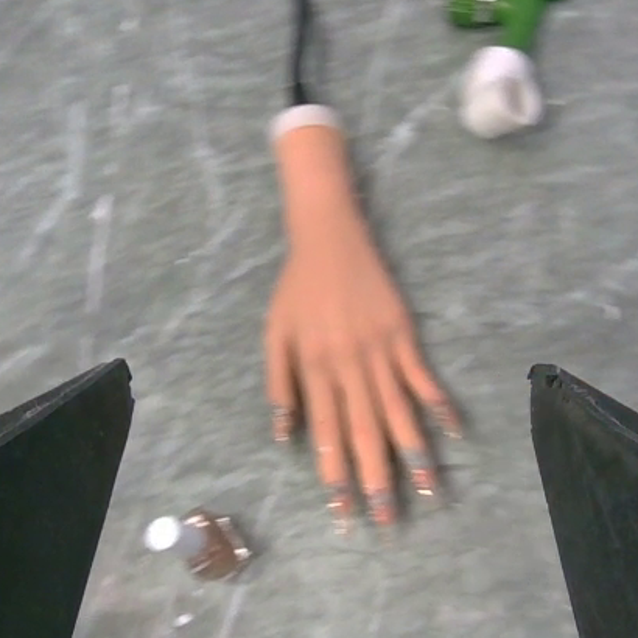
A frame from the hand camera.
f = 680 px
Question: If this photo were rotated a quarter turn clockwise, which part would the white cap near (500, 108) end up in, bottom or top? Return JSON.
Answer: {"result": "bottom"}

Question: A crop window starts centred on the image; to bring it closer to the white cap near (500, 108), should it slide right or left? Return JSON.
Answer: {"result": "right"}

